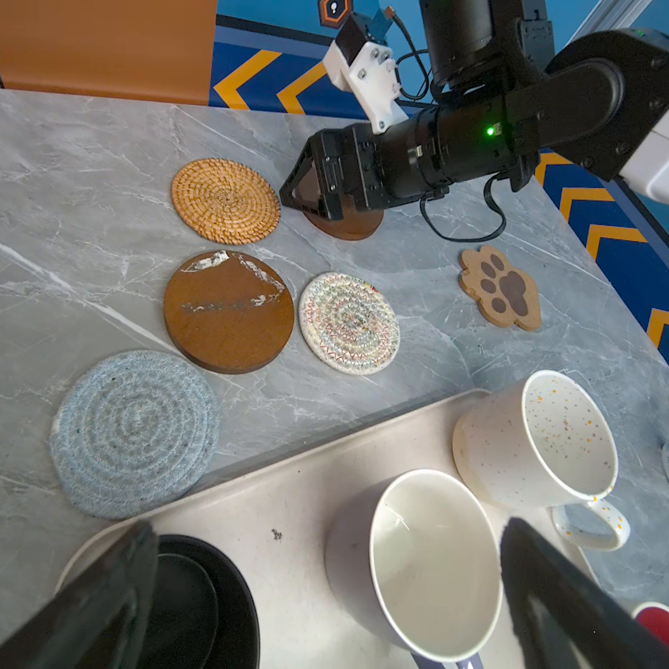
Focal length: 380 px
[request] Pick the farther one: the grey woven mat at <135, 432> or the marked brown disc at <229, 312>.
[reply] marked brown disc
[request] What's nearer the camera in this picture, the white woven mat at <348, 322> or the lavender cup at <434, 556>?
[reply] lavender cup
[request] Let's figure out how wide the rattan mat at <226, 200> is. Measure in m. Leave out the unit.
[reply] 0.108
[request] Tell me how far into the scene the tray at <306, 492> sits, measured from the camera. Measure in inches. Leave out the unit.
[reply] 11.2
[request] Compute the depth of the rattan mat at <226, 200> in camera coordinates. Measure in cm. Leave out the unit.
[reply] 38.1
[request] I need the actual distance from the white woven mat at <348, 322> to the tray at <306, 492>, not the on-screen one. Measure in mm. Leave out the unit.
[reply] 150
